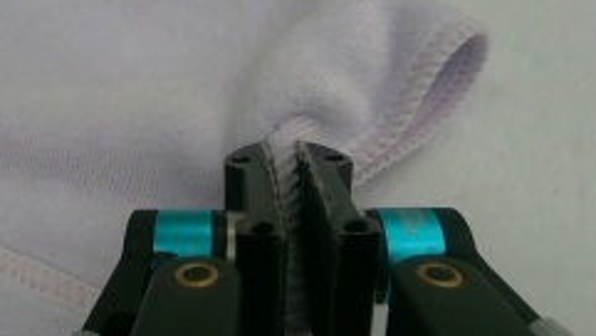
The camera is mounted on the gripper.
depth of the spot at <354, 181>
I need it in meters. 0.106
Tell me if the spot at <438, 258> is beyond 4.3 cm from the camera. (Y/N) Y
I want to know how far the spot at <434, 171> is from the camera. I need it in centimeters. 12.8
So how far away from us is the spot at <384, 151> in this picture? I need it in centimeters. 11.2
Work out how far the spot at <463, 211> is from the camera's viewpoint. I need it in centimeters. 12.3
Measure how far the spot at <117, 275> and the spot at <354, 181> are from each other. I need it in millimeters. 50
